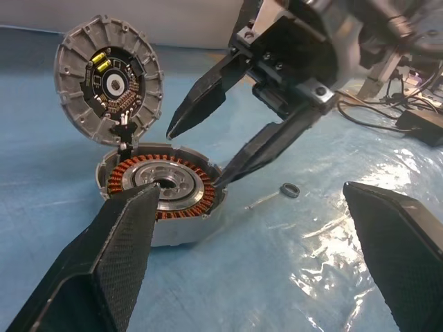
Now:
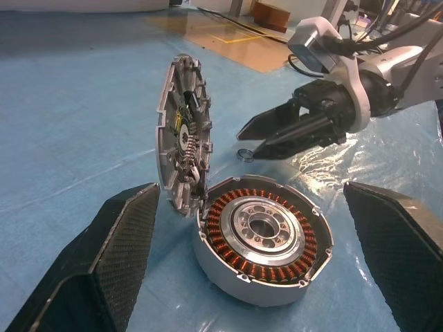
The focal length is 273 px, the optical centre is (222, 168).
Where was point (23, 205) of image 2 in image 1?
[74, 202]
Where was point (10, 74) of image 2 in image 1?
hidden
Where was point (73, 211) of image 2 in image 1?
hidden
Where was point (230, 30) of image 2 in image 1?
hidden
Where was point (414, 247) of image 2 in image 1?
on the gripper
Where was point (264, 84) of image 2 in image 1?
hidden
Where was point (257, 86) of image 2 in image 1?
hidden
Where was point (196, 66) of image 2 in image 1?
moved
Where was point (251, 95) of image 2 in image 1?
hidden
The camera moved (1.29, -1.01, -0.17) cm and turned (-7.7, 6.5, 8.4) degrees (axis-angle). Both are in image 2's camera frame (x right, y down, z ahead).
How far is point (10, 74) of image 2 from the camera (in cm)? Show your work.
Match in image 1: hidden, so can't triangulate
Depth ≈ 33.7 cm
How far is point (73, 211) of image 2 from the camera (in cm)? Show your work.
Match in image 1: hidden, so can't triangulate
Depth ≈ 20.1 cm
